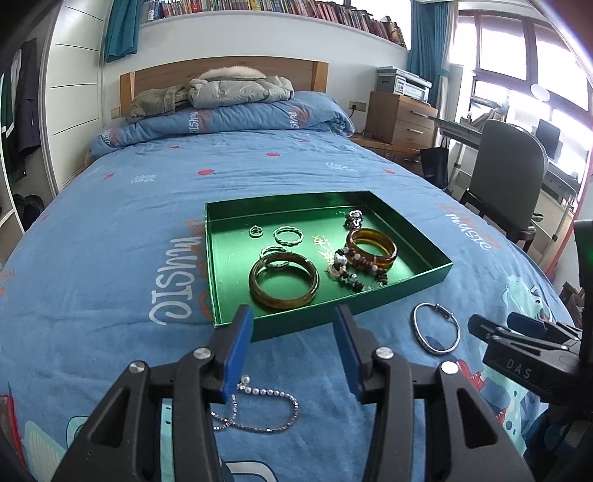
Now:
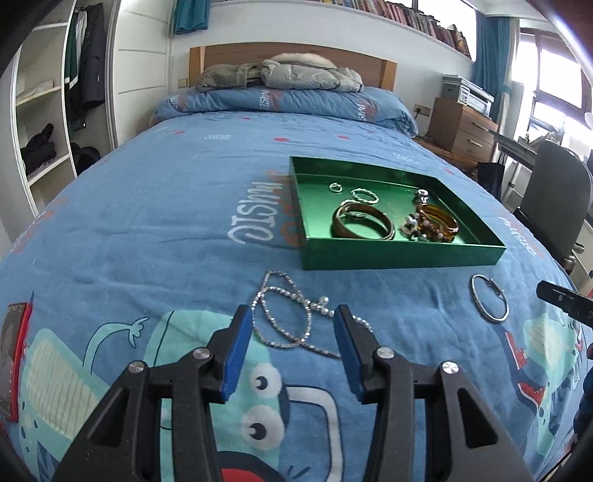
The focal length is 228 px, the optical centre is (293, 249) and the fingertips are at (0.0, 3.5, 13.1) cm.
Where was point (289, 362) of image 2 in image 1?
[224, 442]
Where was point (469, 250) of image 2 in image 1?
[407, 283]
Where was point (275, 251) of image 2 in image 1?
[195, 329]
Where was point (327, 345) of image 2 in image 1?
[256, 422]
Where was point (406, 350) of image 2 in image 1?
[337, 413]
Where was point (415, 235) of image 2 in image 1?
[344, 277]
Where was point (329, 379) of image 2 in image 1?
[263, 452]
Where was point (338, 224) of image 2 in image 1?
[255, 287]
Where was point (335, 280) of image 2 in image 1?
[255, 355]
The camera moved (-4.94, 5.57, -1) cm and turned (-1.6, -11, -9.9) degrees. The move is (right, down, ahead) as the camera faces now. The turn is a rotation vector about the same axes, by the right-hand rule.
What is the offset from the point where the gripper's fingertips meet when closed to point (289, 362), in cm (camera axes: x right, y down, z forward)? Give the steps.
In image 1: (224, 442)
Lens distortion: too large to triangulate
Depth by eye ≈ 14.4 cm
Right of the camera ≈ -0.3 cm
Down from the camera ≈ 7.8 cm
From the fingertips = (right, down, depth) - fingertips = (-0.3, 7.8, 14.4) - (0.0, 3.5, 13.1) = (-0.3, 4.3, 1.3) cm
If I closed now, would that point be between the fingertips? no
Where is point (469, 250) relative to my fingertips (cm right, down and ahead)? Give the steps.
In image 1: (407, 283)
Lens distortion: too large to triangulate
Depth by eye ≈ 21.0 cm
Right of the camera ≈ 20.8 cm
Down from the camera ≈ 0.0 cm
From the fingertips = (right, down, depth) - fingertips = (20.8, 0.0, 21.0) - (0.0, 3.5, 13.1) = (20.8, -3.5, 7.9) cm
If I closed now, would that point be between the fingertips? no
